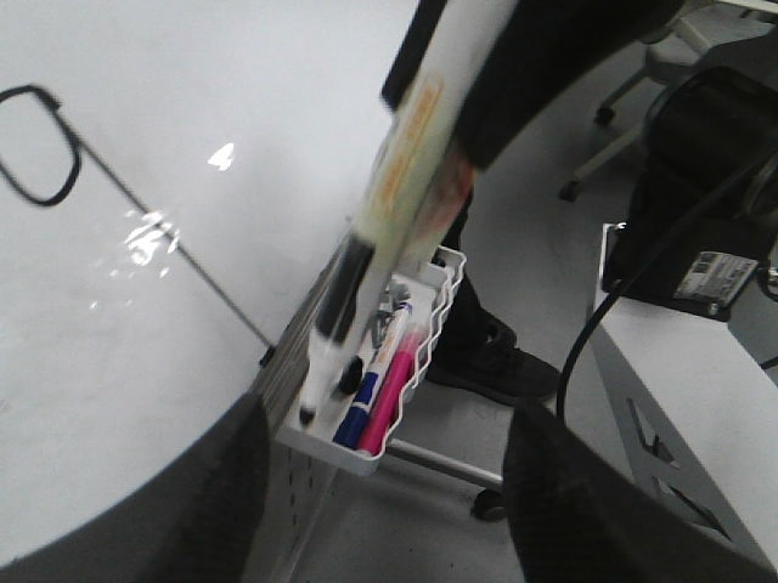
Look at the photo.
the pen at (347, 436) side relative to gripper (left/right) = Left.
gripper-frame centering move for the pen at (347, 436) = Left by 2.6 cm, then down by 18.9 cm.
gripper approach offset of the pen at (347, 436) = 25.8 cm.
